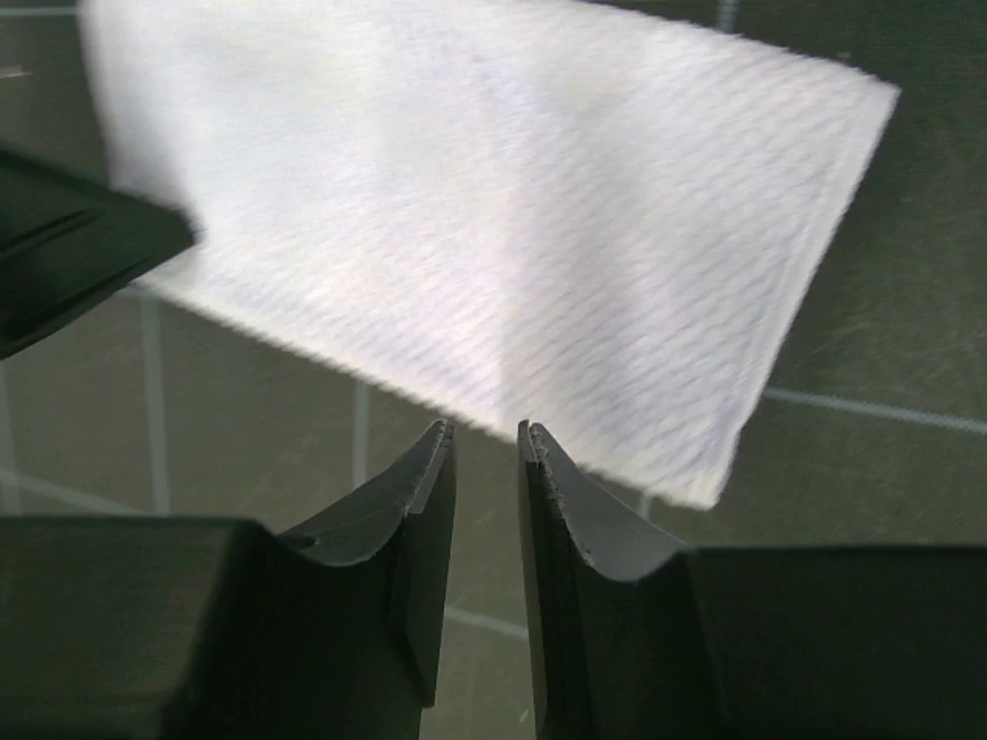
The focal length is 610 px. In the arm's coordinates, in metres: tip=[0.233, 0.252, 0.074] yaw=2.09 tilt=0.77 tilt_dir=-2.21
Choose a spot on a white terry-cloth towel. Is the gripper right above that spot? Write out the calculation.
White terry-cloth towel: at (552, 211)
Spot straight below the gripper: (543, 398)
Offset right in the image ≈ 0.003 m
Offset up in the image ≈ 0.058 m
Image right, in the arm's axes = (cos(yaw), sin(yaw)) = (cos(2.09), sin(2.09)) = (-0.496, 0.868)
Image up, in the arm's axes = (-sin(yaw), cos(yaw)) = (-0.868, -0.496)
Move = offset right × image right + offset up × image up = 0.003 × (-0.496, 0.868) + 0.058 × (-0.868, -0.496) = (-0.052, -0.026) m
New position = tip + move = (0.233, 0.252) + (-0.052, -0.026) = (0.181, 0.226) m
Length of the move = √((-0.052)² + (-0.026)²) = 0.058 m
Lined up (within 0.02 m)? 0.058 ≥ 0.02, so no
